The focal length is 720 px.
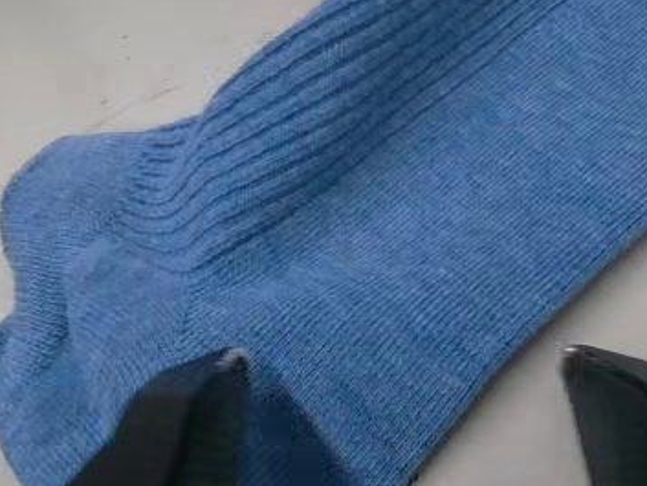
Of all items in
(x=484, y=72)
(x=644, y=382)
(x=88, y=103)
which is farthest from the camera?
(x=88, y=103)

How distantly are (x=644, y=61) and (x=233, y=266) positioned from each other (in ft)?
0.26

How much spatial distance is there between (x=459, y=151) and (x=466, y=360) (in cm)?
3.7

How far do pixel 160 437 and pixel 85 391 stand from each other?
5.6 cm

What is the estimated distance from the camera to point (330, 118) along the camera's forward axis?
12.2 cm

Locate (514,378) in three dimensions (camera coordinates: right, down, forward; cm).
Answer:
(2.8, 2.0, 10.4)

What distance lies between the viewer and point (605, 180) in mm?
114

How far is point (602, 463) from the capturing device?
0.09 meters

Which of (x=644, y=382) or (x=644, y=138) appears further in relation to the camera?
(x=644, y=138)

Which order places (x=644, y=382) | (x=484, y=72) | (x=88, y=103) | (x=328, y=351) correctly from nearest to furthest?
1. (x=644, y=382)
2. (x=328, y=351)
3. (x=484, y=72)
4. (x=88, y=103)

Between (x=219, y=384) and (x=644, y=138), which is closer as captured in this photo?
(x=219, y=384)

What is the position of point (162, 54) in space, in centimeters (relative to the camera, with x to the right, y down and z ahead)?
(-3.6, -4.2, 16.5)

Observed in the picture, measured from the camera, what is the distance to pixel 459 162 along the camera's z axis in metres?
0.12

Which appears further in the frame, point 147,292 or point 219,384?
point 147,292

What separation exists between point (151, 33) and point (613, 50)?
0.10 meters

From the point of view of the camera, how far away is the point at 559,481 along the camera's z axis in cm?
9.4

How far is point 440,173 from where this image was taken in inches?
4.76

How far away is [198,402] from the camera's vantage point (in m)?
0.08

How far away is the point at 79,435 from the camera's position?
0.12 metres

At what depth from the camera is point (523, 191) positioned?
11.6 centimetres

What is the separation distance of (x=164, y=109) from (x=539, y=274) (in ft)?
0.28

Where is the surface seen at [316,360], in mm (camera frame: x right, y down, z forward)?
(-1, 18, 107)
